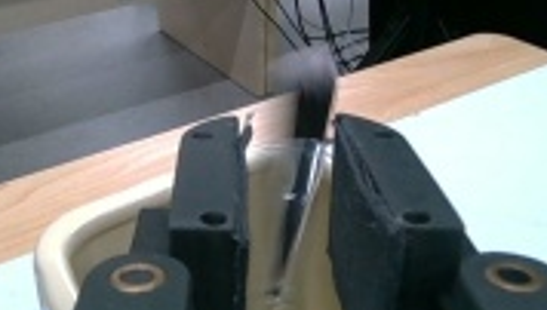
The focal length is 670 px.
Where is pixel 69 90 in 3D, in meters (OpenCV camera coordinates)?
(-0.568, -0.179, 1.807)

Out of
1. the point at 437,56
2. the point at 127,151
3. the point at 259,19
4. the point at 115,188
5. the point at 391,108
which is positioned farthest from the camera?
the point at 259,19

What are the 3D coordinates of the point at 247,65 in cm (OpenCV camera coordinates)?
(-7.4, -24.2, 180.0)

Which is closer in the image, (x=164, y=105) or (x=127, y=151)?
(x=127, y=151)

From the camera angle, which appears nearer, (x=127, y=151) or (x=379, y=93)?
(x=127, y=151)

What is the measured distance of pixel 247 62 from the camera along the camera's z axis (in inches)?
70.70

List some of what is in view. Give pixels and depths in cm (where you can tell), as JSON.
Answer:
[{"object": "slim black pen", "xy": [302, 170]}, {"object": "cream ceramic cup", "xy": [81, 250], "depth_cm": 14.8}]

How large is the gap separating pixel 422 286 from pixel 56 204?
323 millimetres

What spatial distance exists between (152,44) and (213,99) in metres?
0.42

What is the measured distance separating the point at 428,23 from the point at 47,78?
1060mm

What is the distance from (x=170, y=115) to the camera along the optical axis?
1.70m

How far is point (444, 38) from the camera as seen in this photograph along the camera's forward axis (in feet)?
4.97

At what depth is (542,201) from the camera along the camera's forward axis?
13.61 inches

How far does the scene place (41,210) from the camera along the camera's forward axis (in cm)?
36.0

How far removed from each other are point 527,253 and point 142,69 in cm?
171.6

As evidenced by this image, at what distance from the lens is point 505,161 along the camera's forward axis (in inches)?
14.80

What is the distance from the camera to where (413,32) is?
149.3 centimetres

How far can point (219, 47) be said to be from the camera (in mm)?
1874
